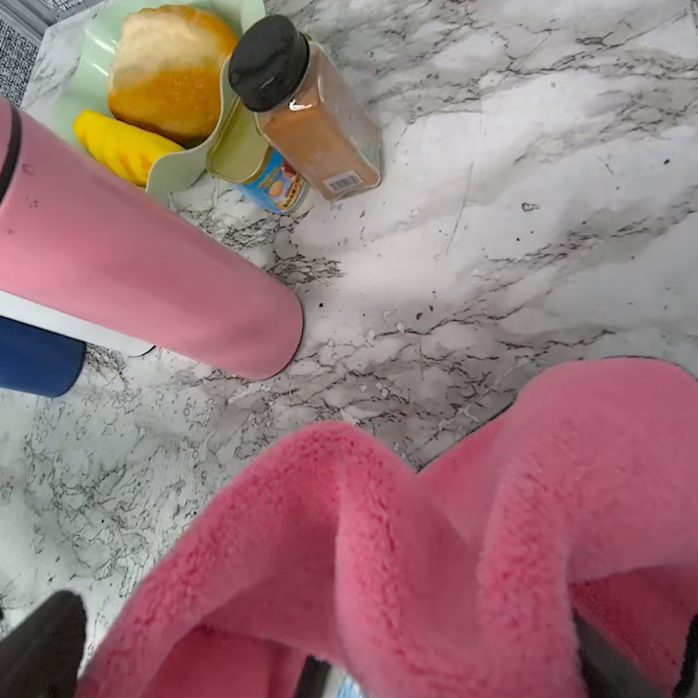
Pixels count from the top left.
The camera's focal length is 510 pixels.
(1) I'd like the real length of the spice jar located at (x=312, y=118), please. Report lengths in meters. Answer in JSON.
Solution: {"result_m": 0.107}
(2) What's the actual width across the spice jar located at (x=312, y=118), in meters? Answer in JSON.
Solution: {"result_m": 0.053}
(3) Tell me the distance from the viewpoint to the small can located at (x=246, y=161). Report lengths in meters. Answer in JSON.
Solution: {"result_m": 0.326}
(4) Distance of the spice jar located at (x=312, y=118) from the lens, in meters? Answer in JSON.
Solution: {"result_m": 0.267}
